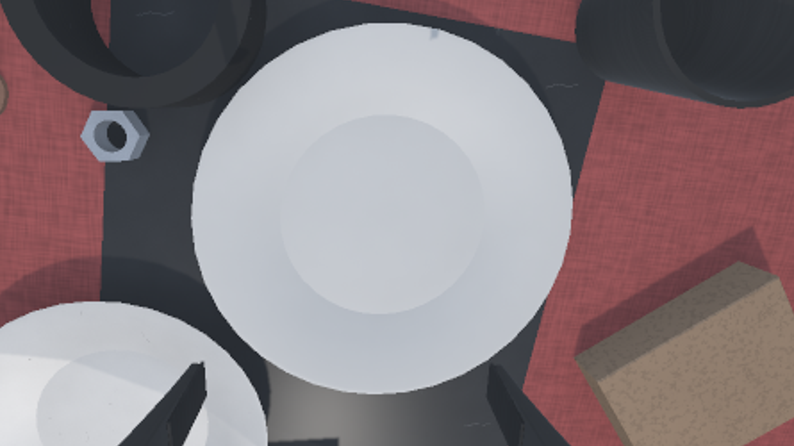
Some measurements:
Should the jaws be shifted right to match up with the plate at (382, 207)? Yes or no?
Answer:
yes
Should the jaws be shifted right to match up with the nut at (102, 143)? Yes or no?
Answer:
no
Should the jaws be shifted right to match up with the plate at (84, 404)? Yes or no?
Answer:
no
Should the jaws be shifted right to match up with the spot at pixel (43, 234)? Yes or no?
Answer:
no
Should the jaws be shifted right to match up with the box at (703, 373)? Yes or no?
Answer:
yes
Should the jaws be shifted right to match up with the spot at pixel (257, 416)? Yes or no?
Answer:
no
